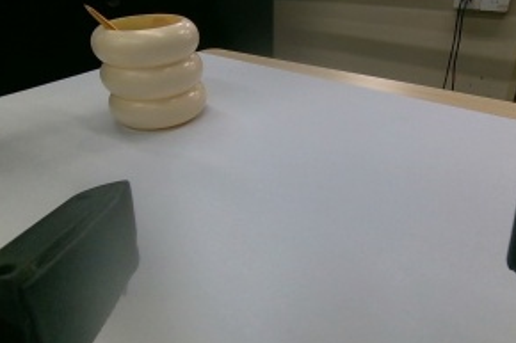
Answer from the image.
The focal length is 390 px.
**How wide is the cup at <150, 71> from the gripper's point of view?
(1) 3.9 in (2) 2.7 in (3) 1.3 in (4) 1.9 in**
(1)

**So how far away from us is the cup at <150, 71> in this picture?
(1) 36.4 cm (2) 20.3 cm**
(1)

